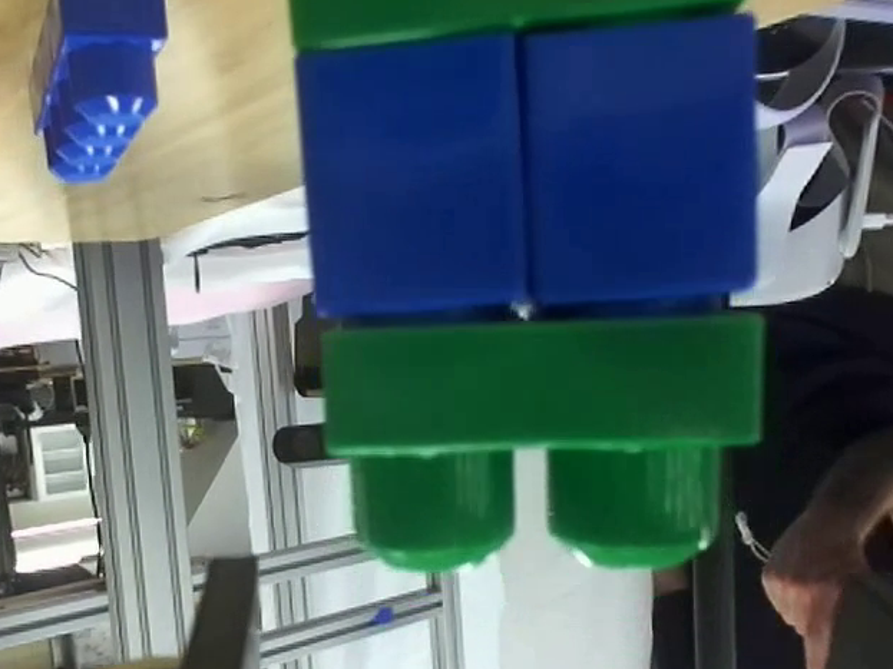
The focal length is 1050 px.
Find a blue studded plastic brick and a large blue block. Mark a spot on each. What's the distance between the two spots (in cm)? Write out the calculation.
Blue studded plastic brick: pixel (105, 20), depth ≈ 30.8 cm
Large blue block: pixel (410, 106), depth ≈ 15.2 cm
Gap across the image ≈ 11.4 cm
Depth gap = 30.8 − 15.2 = 15.6 cm
Straight-line distance = √(gap across the image² + depth gap²) = √(11.4² + 15.6²) = 19.3 cm
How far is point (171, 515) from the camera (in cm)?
106.5
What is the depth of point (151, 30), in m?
0.313
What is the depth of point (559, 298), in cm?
15.4
